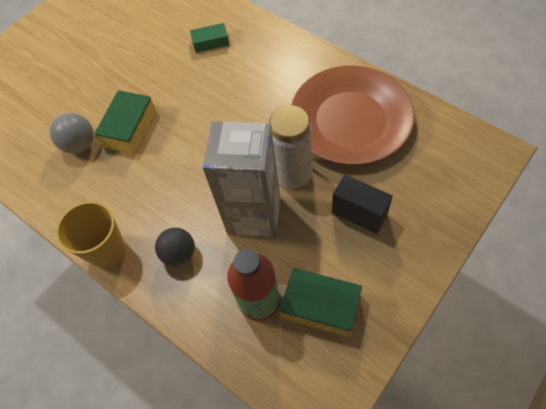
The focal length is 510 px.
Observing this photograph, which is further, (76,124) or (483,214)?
(76,124)

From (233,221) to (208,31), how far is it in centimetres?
41.6

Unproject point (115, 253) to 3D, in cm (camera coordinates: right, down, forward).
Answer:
(-22.6, 7.1, 74.4)

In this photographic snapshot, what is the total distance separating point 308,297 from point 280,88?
402 mm

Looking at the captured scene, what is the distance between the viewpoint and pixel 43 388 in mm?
1308

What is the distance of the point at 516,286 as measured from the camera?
1.33 meters

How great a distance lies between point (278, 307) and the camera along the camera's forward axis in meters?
0.72

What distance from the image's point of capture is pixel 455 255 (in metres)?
0.74

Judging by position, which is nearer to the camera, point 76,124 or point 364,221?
point 364,221

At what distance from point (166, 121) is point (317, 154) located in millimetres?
275

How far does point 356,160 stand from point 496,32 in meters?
1.28

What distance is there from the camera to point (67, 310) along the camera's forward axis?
140.0 centimetres

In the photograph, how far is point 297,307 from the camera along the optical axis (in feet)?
2.24

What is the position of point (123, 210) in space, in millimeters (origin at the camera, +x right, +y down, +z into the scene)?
(-235, 10, 816)

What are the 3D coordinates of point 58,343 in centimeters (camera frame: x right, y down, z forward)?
(-56.1, 36.4, 135.9)

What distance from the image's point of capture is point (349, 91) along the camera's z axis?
0.89 metres

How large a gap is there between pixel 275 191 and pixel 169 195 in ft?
0.64

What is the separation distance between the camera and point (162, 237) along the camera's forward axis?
72.8 centimetres

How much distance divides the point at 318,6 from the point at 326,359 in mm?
1532

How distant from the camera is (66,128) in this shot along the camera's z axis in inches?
32.33
